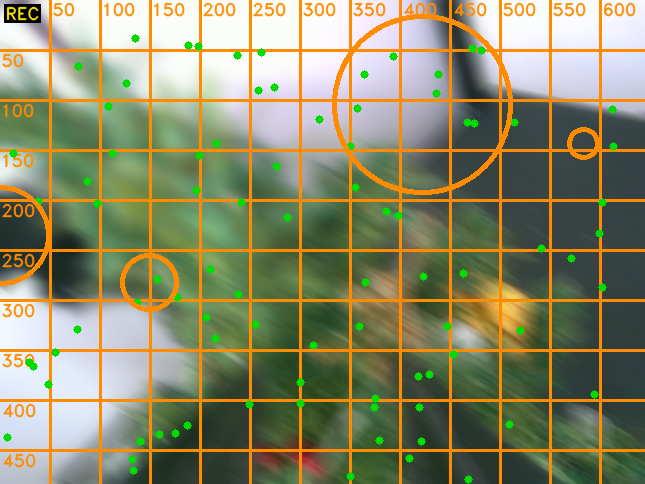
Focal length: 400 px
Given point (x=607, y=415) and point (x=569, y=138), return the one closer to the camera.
point (x=607, y=415)

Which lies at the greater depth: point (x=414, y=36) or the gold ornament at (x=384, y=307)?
point (x=414, y=36)

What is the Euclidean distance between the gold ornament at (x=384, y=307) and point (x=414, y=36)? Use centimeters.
59.0

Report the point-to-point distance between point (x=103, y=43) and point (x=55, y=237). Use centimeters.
26.8

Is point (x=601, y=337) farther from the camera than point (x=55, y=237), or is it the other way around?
point (x=601, y=337)

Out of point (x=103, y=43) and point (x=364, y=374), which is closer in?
point (x=364, y=374)

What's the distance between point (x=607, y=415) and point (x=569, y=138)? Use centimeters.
35.5

